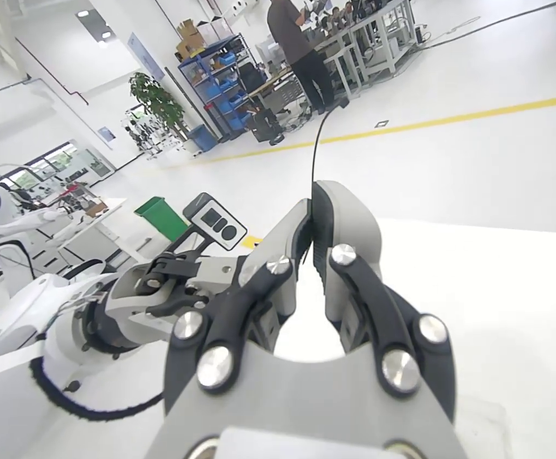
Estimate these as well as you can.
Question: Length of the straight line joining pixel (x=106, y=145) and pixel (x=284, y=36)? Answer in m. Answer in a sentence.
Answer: The direct distance between pixel (x=106, y=145) and pixel (x=284, y=36) works out to 5.3 meters.

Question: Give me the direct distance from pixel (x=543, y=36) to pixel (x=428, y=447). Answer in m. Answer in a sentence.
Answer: The real-world distance between pixel (x=543, y=36) and pixel (x=428, y=447) is approximately 3.4 meters.

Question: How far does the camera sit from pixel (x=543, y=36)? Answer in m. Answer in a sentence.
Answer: The camera is separated from pixel (x=543, y=36) by 1.7 meters.

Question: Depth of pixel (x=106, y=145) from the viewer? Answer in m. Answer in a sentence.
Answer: Pixel (x=106, y=145) sits 6.1 meters from the camera.

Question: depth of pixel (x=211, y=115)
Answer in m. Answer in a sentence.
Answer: From where the picture was taken, pixel (x=211, y=115) is about 4.8 meters away.

